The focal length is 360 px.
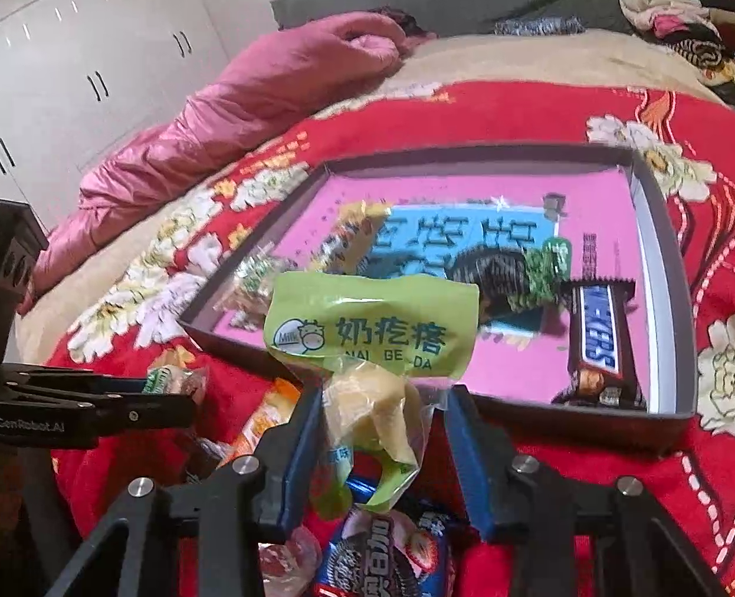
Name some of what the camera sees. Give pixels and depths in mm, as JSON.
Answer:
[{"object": "dark box", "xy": [680, 303], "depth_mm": 122}, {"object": "blue Oreo packet", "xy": [385, 556], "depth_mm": 108}, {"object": "green milk-snack packet", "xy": [373, 332], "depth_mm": 115}, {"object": "pink quilt", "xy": [226, 114], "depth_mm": 686}]

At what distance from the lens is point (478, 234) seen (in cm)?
23.8

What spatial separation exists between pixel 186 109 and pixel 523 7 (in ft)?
5.506

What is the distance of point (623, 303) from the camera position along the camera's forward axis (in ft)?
0.461

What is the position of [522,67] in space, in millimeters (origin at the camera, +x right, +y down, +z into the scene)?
(333, -513, 626)

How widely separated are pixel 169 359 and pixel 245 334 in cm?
6.4

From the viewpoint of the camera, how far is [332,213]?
328mm

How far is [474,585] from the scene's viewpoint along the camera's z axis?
10.0 cm

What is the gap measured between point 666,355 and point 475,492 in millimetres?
124

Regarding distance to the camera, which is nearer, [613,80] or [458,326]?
[458,326]

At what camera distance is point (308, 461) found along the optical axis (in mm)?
87

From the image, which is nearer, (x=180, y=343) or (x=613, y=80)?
(x=180, y=343)

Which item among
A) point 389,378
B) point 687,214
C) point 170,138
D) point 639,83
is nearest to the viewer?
point 389,378

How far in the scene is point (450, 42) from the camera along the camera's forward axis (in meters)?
1.316

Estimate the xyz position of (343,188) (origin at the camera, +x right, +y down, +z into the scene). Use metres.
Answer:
(-0.025, -0.110, 0.350)

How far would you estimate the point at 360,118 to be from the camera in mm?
527

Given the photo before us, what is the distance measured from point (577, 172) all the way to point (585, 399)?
8.10 inches

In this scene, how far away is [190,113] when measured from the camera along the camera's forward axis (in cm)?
68.4
